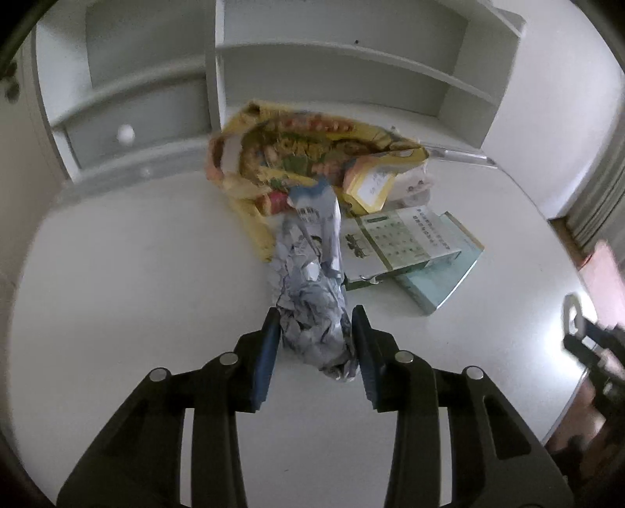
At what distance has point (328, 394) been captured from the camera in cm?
11.8

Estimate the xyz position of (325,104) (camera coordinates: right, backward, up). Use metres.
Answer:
(0.021, -0.365, 0.265)

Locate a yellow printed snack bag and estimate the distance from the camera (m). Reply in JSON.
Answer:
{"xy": [297, 152], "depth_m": 0.160}

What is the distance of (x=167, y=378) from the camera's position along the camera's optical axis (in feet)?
0.21

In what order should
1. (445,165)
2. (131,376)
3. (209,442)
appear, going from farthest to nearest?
(445,165) → (131,376) → (209,442)

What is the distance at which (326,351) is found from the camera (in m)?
0.10

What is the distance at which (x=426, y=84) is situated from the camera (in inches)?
14.81

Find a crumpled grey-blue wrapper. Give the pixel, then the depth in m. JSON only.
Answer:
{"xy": [313, 297], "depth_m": 0.110}

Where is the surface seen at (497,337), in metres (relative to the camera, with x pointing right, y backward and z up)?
(0.150, -0.145, -0.068)

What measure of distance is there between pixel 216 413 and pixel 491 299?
216mm

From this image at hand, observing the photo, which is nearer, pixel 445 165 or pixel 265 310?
pixel 265 310

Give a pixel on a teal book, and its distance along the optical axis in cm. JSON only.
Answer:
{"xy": [438, 281], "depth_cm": 15.6}

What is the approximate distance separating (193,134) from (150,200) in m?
0.13

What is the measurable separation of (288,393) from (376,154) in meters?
0.15

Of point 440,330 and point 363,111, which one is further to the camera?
point 363,111

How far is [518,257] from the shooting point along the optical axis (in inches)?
8.04

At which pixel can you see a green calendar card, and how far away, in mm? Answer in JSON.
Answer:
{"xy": [395, 242], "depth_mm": 160}

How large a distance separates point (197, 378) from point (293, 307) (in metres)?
0.06

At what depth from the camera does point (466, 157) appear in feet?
1.09

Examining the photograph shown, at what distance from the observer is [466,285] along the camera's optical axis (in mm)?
172

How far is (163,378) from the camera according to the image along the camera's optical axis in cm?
6.3
